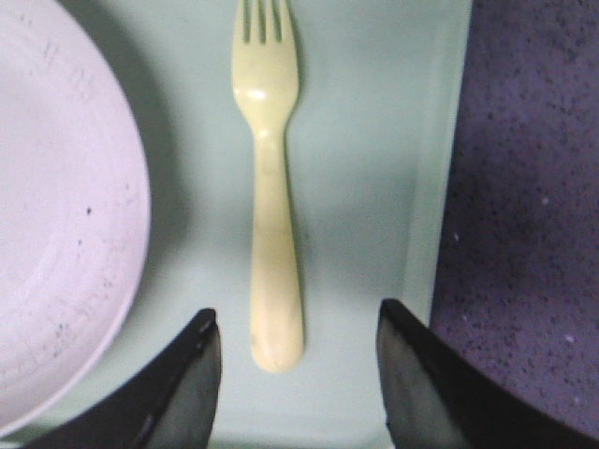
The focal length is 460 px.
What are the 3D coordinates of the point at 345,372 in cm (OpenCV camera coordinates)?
(2.1, 6.9, 20.0)

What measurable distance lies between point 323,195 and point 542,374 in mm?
124

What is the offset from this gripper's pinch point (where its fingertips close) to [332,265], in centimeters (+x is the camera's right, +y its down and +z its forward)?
(1.2, -1.0, 8.0)

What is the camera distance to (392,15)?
188 millimetres

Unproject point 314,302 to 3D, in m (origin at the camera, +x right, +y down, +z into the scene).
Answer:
(0.007, 0.038, 0.198)

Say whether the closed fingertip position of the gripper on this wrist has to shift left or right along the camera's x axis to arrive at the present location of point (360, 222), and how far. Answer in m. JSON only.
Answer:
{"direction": "right", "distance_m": 0.024}

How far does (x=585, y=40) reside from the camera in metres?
0.19

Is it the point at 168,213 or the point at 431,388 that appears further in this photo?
the point at 168,213

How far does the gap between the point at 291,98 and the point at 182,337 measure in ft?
0.38

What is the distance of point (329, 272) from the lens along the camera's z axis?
0.20 metres

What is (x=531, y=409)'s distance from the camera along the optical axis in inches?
2.77

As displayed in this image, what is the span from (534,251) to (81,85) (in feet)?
0.65

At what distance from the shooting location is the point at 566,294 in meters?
0.20

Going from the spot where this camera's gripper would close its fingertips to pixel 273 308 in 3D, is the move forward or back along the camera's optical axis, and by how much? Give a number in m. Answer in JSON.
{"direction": "forward", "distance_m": 0.075}

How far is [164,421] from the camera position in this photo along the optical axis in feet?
0.23

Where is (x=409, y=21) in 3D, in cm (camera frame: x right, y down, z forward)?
(4.6, -7.8, 18.8)

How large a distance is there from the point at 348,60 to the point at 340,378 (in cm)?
13.5

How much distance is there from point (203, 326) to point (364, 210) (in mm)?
108

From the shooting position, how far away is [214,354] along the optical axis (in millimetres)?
97

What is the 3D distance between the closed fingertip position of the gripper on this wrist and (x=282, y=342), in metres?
0.08

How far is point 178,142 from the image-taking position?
0.19m

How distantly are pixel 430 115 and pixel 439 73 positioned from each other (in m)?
0.02

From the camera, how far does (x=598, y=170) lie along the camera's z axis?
197mm

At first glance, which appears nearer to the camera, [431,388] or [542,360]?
[431,388]
